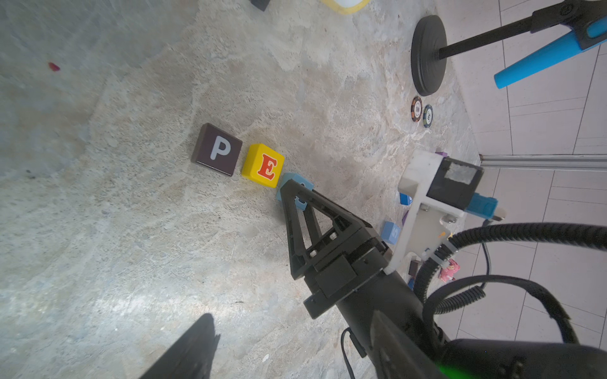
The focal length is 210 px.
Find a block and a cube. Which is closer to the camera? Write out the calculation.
Block: pixel (264, 162), depth: about 18.2 cm
Cube: pixel (390, 231), depth: about 35.6 cm
Comparison: 18.2 < 35.6
Closer: block
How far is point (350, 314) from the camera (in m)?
0.160
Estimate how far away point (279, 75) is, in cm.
19.8
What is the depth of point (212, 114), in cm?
16.6
